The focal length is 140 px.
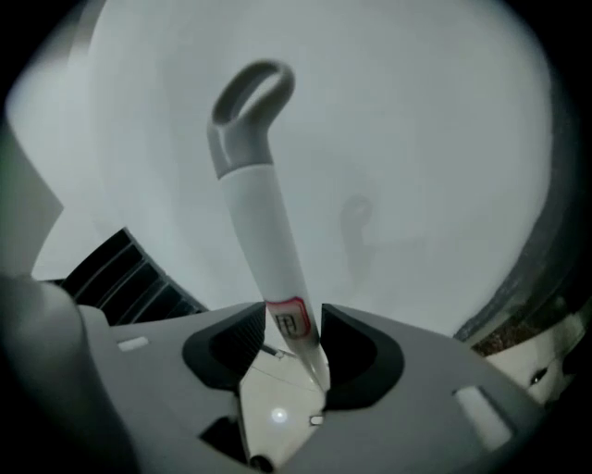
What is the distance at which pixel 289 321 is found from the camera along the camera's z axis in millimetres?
84

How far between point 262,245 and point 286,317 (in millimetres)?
50

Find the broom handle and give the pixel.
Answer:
(265, 231)

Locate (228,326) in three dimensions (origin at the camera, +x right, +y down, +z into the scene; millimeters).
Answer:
(-36, 48, 62)

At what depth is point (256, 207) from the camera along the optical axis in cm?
6.4

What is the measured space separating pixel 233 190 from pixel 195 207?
7.84 inches

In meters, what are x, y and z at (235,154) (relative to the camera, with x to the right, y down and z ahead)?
(-0.029, -0.038, 0.056)

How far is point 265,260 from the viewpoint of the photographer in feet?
0.237

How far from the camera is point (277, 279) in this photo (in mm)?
76

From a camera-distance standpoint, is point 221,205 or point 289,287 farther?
point 221,205

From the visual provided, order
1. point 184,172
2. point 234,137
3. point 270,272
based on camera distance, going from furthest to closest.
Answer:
point 184,172 → point 270,272 → point 234,137

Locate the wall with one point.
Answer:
[417, 140]

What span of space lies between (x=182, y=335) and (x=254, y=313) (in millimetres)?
47

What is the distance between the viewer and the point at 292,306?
8.1 cm

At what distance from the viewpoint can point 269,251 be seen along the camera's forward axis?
7.1cm

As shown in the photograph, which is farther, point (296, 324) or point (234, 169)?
point (296, 324)

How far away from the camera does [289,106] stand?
0.313 ft

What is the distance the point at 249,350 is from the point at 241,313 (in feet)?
0.092

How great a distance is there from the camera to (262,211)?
65 mm
